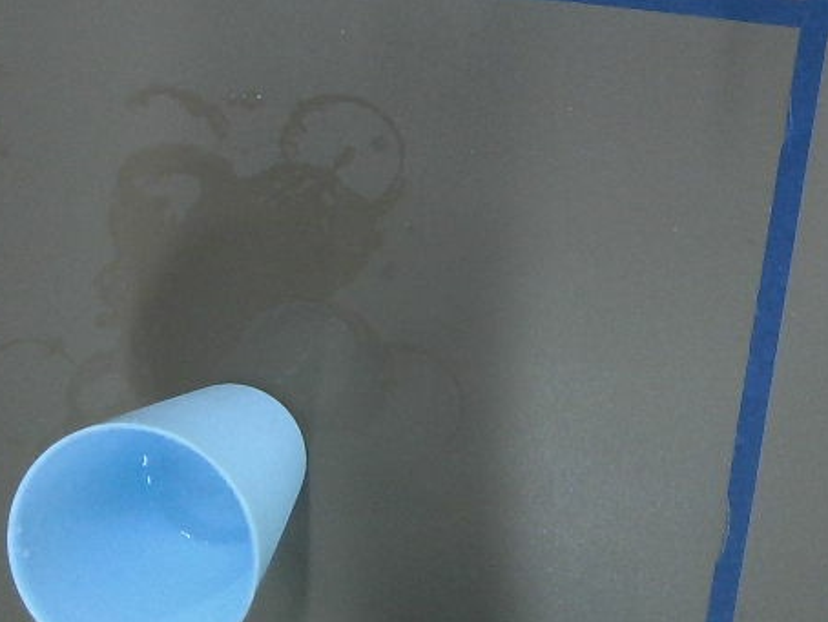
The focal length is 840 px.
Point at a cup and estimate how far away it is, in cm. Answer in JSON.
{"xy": [148, 518], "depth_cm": 30.9}
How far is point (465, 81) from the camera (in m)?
0.310
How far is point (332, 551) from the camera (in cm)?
33.1
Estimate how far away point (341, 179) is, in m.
0.316
